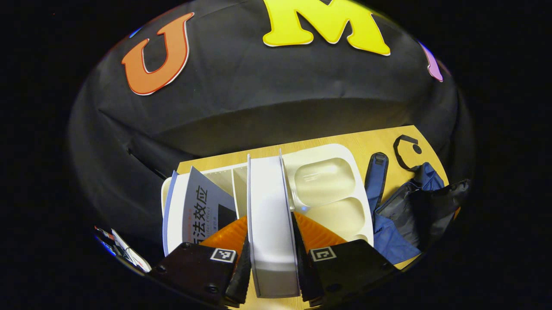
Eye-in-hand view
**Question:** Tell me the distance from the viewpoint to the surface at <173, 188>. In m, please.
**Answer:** around 0.12 metres

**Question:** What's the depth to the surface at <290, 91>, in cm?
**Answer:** around 30 centimetres

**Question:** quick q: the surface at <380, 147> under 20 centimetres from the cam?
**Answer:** no

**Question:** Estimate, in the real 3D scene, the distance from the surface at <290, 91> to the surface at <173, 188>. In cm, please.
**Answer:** around 32 centimetres

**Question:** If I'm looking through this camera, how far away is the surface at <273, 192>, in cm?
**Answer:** around 13 centimetres

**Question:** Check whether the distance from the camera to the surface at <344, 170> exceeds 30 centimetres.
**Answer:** no

